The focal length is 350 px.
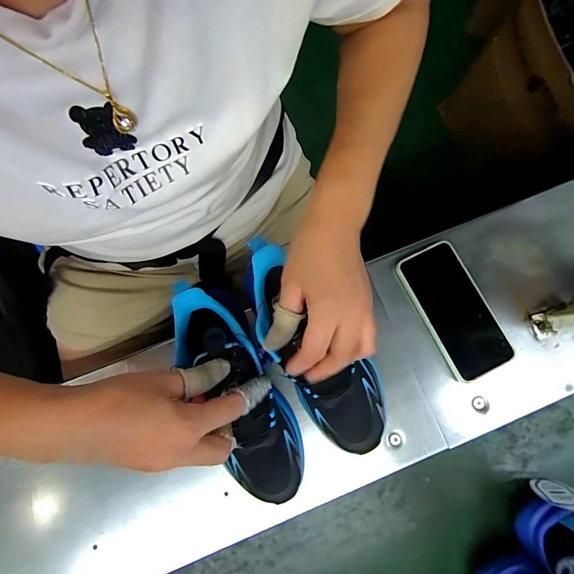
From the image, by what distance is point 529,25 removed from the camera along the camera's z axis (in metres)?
0.805

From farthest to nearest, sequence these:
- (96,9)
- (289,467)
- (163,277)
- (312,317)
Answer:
(163,277) > (289,467) > (312,317) > (96,9)

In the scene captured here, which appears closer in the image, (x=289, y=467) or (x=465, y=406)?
(x=289, y=467)

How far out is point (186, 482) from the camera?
0.390 metres

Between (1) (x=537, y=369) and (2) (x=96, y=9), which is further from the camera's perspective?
(1) (x=537, y=369)

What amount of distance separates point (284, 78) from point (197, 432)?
9.77 inches

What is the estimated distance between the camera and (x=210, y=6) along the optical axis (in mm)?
177

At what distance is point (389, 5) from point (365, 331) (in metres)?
0.235

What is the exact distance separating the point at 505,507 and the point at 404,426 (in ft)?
0.500

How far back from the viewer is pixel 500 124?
95.0cm

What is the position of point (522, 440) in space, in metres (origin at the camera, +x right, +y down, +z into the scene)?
(0.282, 0.183, 0.424)

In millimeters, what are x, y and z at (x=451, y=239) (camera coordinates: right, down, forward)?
(207, -60, 446)

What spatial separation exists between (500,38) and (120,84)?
111.3 centimetres

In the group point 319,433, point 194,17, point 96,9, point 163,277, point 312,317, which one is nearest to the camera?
point 96,9

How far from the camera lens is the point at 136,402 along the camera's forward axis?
228 millimetres

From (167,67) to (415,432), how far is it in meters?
0.418

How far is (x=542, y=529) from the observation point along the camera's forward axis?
14.66 inches

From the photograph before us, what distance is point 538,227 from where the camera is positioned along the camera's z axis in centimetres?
46.6

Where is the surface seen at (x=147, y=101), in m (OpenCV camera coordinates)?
(-0.076, -0.101, 0.193)

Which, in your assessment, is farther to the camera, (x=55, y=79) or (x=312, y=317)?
(x=312, y=317)

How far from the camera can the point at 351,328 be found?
0.268 metres

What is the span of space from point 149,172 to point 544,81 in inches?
37.74

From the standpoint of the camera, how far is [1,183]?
7.76 inches
